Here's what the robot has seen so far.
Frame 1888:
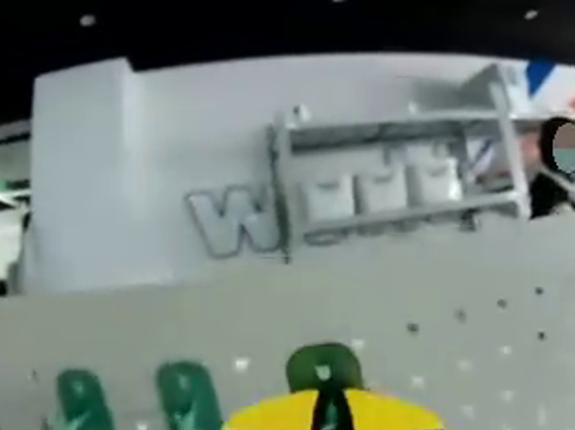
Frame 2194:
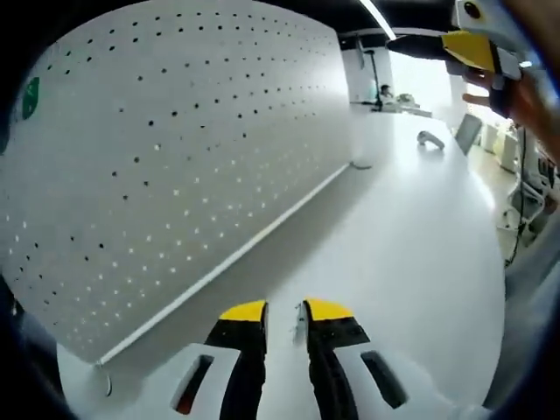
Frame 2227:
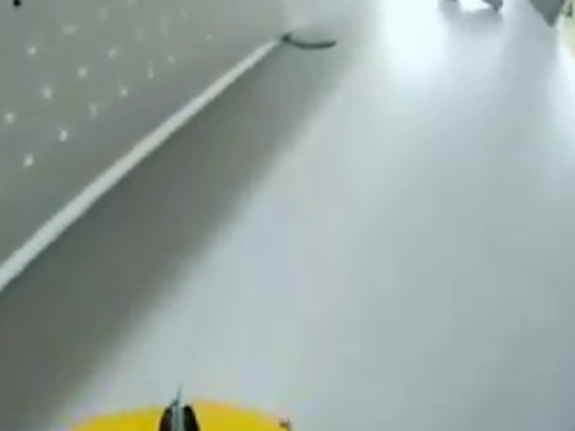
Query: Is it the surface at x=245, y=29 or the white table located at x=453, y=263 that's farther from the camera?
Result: the surface at x=245, y=29
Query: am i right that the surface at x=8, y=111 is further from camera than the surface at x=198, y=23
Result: no
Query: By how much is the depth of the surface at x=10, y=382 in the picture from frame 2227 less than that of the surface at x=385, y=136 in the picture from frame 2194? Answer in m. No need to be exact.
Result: 0.5 m
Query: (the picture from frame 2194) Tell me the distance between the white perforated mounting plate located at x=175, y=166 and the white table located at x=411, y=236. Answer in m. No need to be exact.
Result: 0.3 m
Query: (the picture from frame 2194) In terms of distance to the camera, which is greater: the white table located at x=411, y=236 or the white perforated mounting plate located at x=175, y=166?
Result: the white table
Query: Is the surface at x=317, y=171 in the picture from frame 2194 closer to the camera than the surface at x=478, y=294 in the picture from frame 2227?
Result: no
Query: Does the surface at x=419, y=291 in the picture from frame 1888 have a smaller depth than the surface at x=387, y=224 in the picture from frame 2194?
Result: yes
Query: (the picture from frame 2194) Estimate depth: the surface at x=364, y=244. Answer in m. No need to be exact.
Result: 0.2 m
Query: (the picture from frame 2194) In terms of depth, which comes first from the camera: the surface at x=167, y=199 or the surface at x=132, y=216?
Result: the surface at x=132, y=216
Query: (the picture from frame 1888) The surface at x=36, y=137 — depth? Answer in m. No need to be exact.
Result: 2.3 m
